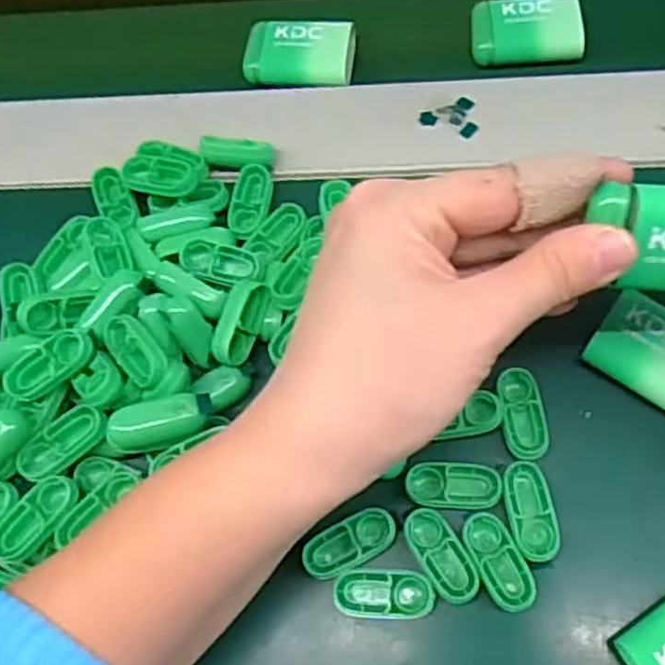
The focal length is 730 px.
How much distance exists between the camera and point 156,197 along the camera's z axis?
320mm

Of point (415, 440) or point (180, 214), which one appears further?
point (180, 214)

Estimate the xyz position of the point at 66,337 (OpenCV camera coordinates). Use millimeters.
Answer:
(-98, 2, 277)

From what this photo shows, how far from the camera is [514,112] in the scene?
32.9 cm

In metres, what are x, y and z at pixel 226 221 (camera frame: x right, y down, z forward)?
(-0.045, -0.047, 0.314)

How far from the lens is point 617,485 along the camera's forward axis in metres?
0.270

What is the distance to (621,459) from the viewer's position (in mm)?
272

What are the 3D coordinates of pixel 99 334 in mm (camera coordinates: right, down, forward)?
(-87, 1, 281)

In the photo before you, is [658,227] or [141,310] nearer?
[658,227]

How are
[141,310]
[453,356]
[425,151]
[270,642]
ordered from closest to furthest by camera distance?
[453,356]
[270,642]
[141,310]
[425,151]

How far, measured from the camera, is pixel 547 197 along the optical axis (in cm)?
20.5

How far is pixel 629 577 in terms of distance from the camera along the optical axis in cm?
26.2

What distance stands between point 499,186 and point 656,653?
154 mm

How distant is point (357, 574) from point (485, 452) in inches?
2.54

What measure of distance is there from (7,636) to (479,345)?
0.471ft

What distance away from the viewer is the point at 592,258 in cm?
20.4

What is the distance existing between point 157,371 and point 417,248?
11.7 centimetres

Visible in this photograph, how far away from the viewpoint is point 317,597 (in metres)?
0.255

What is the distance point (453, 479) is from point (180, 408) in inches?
3.95

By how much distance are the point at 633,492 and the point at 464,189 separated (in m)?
0.142

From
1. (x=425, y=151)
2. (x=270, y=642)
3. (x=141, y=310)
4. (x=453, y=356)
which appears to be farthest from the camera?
(x=425, y=151)

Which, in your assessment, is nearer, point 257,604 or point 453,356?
point 453,356

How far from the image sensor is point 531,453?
0.854 feet
